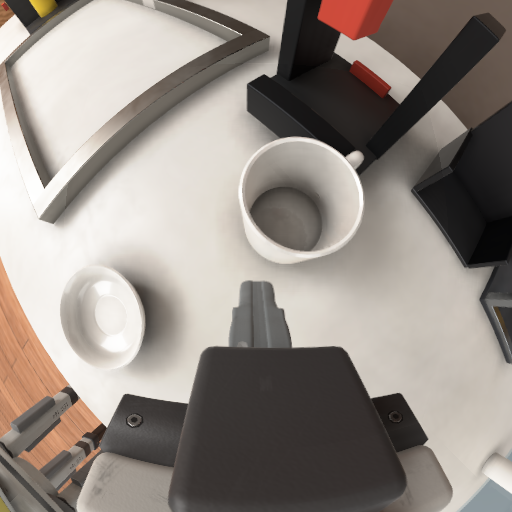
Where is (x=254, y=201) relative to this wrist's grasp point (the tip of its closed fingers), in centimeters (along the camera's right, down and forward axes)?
(-0.2, -8.1, 8.4)

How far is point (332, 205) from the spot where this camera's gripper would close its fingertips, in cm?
11.2

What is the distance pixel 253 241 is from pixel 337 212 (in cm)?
7.9

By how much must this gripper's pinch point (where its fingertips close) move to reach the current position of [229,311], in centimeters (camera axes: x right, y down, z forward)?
(-2.7, 3.2, 7.8)

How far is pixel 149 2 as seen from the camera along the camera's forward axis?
278mm

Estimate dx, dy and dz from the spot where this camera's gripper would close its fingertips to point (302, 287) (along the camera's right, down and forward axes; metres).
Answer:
(0.048, 0.008, 0.083)

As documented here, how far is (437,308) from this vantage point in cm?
25.3

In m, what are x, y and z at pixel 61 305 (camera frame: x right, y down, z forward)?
(-0.210, 0.054, 0.204)

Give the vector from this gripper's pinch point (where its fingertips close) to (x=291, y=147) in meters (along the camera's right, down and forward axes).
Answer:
(0.027, -0.107, 0.007)

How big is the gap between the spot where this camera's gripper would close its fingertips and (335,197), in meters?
0.111

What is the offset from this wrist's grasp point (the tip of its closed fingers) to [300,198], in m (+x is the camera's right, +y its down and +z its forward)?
(0.047, -0.086, 0.086)

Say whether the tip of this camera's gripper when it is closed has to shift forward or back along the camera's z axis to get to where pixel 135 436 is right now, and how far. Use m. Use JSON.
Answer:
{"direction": "back", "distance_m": 0.125}

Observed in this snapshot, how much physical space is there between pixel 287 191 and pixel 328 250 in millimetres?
117

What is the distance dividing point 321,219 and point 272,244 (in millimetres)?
116

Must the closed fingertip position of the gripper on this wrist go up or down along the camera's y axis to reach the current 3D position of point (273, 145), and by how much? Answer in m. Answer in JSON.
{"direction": "up", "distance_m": 0.104}

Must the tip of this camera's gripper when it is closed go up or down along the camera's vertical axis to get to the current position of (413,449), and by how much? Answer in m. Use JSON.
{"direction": "down", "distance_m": 0.022}

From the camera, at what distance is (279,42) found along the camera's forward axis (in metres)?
0.286

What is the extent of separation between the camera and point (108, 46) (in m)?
0.281

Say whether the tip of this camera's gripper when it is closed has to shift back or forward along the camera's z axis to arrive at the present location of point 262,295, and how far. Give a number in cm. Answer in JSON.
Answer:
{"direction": "back", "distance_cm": 2.4}

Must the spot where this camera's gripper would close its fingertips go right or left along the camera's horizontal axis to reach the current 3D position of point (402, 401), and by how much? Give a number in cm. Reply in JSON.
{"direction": "right", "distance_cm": 4.2}
